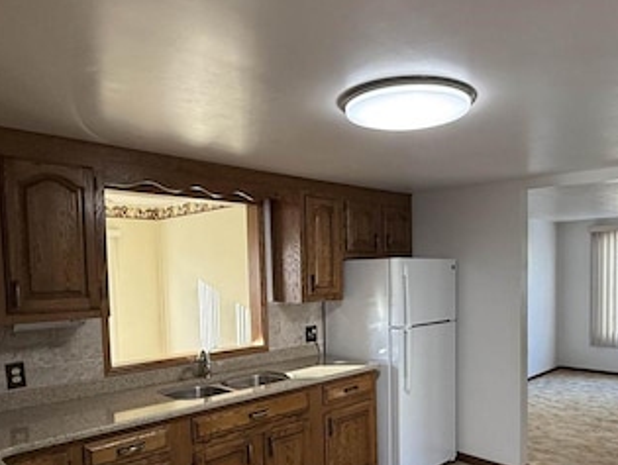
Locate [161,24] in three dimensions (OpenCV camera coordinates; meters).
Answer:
(-0.37, -0.53, 1.53)

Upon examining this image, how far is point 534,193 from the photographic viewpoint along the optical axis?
14.9 ft

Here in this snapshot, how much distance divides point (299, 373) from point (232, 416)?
2.39ft

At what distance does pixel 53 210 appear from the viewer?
2651mm

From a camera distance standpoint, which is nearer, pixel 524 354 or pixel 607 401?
pixel 524 354

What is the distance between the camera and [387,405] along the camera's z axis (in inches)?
140

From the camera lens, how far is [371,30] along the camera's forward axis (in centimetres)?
151

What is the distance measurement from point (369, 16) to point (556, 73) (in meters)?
0.75

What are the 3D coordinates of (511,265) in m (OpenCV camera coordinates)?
(1.49, 0.25, 3.75)

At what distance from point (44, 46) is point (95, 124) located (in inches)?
33.0

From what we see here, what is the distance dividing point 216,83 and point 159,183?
1.27 meters

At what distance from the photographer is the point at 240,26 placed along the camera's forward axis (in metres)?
1.52

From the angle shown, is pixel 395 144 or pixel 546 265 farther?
pixel 546 265

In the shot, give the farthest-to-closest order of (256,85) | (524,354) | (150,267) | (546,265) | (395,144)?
(546,265), (150,267), (524,354), (395,144), (256,85)

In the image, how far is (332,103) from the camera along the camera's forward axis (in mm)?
2124

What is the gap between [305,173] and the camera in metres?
3.60

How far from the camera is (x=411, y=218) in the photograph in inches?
175

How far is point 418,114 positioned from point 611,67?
0.63 m

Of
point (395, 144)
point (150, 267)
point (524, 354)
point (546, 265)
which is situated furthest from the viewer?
point (546, 265)

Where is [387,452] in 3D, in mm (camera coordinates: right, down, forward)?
(558, 1548, 3518)

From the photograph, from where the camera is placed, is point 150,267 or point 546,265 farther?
point 546,265

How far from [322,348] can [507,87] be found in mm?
2580

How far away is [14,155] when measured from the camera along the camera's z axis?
102 inches
